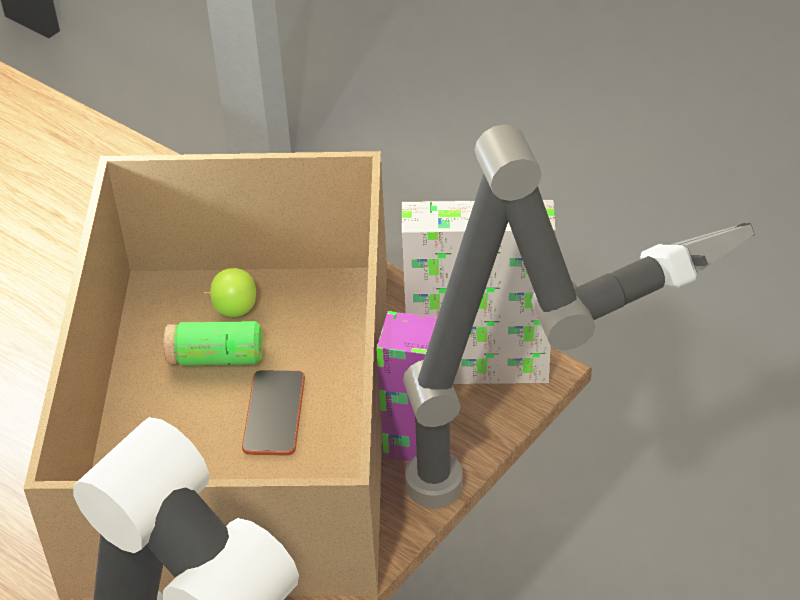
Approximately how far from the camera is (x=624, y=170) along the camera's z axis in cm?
347.6

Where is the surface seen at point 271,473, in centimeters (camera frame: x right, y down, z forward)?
(-17.1, 23.2, 210.3)

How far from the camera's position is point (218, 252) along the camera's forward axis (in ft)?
7.748

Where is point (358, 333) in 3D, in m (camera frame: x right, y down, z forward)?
(-0.060, 0.049, 2.282)

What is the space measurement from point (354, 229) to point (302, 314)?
0.482 ft

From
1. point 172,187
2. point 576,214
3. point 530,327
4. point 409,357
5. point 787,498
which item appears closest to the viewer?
point 409,357

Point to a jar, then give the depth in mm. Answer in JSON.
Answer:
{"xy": [213, 343], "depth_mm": 2205}

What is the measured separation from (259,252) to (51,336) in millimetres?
329

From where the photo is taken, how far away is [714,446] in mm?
2912

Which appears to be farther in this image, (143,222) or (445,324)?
(143,222)

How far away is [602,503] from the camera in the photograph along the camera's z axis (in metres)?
2.828

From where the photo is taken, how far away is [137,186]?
2272 millimetres

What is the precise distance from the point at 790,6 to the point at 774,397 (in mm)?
1308

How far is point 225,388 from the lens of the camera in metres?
2.215

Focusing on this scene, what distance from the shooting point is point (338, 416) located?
7.121 ft

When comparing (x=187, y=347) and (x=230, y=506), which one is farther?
(x=187, y=347)

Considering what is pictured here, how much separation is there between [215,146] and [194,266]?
124.3 cm

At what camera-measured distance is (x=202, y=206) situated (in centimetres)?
229.7
